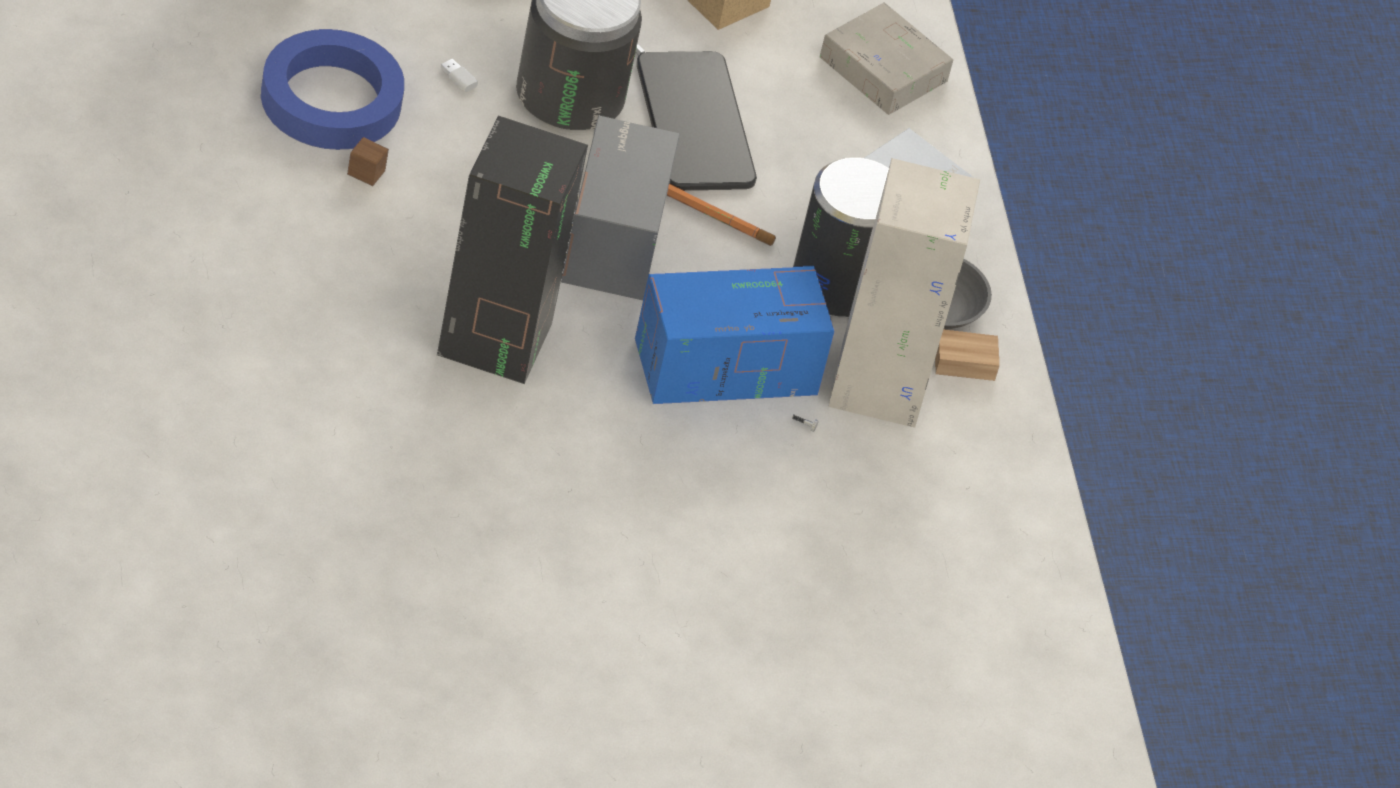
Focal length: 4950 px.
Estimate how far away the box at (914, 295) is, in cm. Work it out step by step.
Physical size ~ 6.9 cm
Edges: (859, 281), (949, 305)
Size in the image = sqrt((949 - 859)**2 + (305 - 281)**2) = 93 px
Depth = focal length * physical size / size in the image = 4950 * 6.9 / 93 = 367.3 cm
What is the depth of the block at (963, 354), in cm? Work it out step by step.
Physical size ~ 4.8 cm
Edges: (937, 351), (998, 358)
Size in the image = sqrt((998 - 937)**2 + (358 - 351)**2) = 61 px
Depth = focal length * physical size / size in the image = 4950 * 4.8 / 61 = 389.5 cm
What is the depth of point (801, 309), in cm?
375.4
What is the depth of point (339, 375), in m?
3.732
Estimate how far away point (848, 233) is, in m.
3.786
